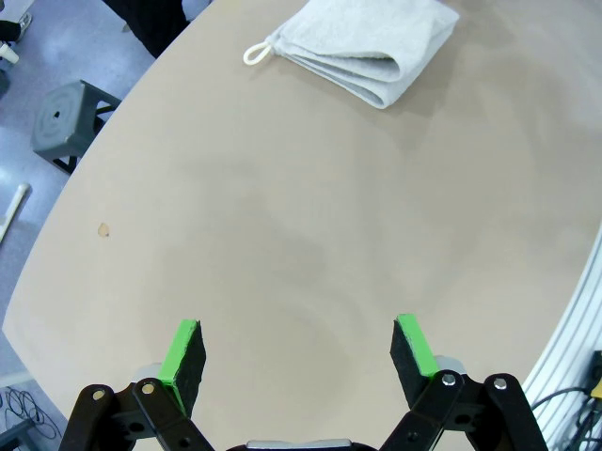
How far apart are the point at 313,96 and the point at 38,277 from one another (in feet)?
1.41

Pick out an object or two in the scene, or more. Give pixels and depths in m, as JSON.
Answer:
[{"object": "bench", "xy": [282, 244], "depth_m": 0.341}]

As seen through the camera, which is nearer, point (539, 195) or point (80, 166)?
point (539, 195)

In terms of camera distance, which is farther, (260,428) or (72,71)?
(72,71)

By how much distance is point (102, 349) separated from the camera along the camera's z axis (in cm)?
34.4

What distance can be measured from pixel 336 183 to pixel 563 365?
47.9 cm

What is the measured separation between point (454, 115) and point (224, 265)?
30.2 cm

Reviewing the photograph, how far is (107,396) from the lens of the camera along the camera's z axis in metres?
0.08

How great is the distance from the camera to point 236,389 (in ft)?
1.06

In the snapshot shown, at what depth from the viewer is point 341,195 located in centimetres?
34.2

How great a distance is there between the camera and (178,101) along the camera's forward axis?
37.8 centimetres

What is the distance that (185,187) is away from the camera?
360 millimetres

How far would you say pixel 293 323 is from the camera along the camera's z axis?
329 mm

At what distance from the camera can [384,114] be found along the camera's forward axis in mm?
350

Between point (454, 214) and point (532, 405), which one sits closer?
point (454, 214)

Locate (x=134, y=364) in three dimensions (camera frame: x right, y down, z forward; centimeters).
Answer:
(-18.7, 15.1, 33.8)

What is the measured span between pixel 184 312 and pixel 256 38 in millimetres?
337

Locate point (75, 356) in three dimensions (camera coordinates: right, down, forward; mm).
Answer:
(-283, 158, 346)
